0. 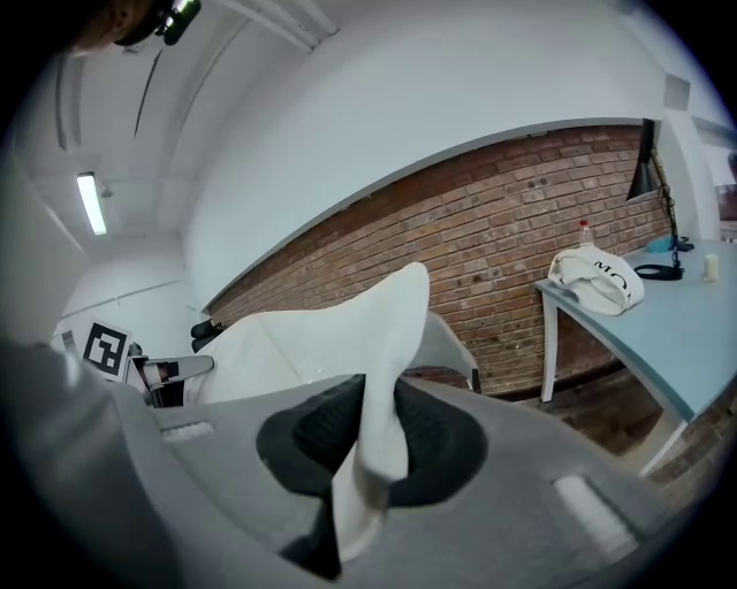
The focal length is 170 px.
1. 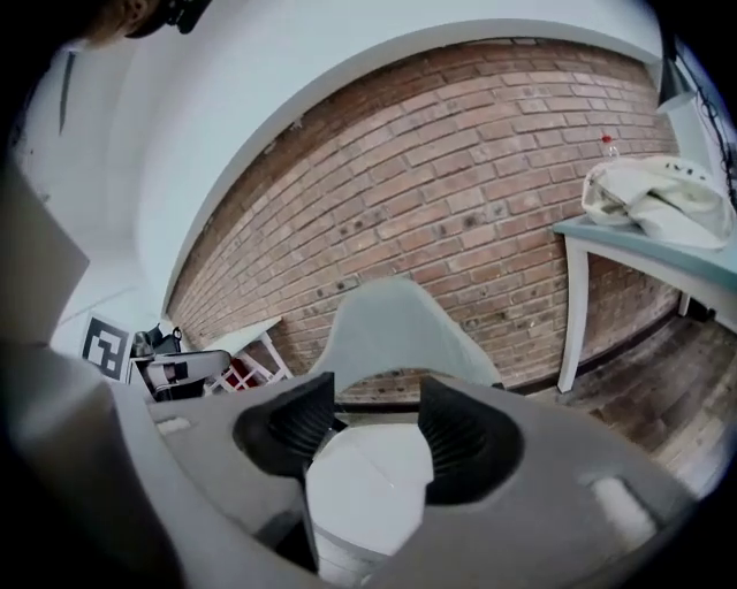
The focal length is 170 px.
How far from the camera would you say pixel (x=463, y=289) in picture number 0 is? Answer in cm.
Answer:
Depth: 81.9 centimeters.
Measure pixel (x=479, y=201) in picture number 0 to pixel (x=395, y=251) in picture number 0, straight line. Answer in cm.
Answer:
Estimated: 48.5 centimeters.
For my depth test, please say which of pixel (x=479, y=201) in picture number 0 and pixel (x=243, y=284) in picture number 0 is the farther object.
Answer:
Pixel (x=243, y=284) in picture number 0.
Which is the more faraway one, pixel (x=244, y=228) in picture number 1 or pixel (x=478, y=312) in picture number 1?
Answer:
It would be pixel (x=244, y=228) in picture number 1.
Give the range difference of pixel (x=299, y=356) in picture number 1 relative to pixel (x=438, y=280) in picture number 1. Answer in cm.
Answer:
Pixel (x=299, y=356) in picture number 1 is 37.1 centimeters farther back.
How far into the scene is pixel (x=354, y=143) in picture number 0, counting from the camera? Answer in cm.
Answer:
Close to 68.0 centimeters.
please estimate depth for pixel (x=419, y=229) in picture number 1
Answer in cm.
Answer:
The camera is 52.9 centimeters from pixel (x=419, y=229) in picture number 1.
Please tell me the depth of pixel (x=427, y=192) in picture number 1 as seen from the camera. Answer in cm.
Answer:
The depth is 48.1 centimeters.
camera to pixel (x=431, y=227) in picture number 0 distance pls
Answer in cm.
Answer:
I'd estimate 81.1 centimeters.
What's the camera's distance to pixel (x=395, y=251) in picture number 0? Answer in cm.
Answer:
That's 92.0 centimeters.
